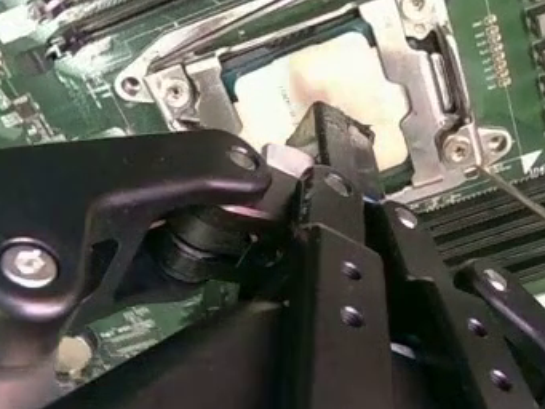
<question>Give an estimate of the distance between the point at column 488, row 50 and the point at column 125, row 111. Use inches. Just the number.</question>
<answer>4.2</answer>
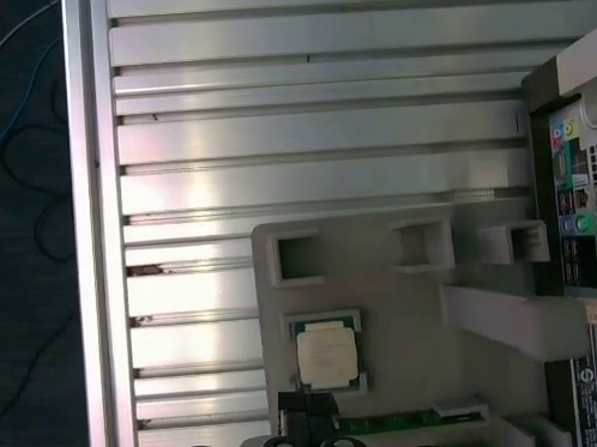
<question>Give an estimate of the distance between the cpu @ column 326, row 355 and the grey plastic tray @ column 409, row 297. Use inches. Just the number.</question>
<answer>3.1</answer>
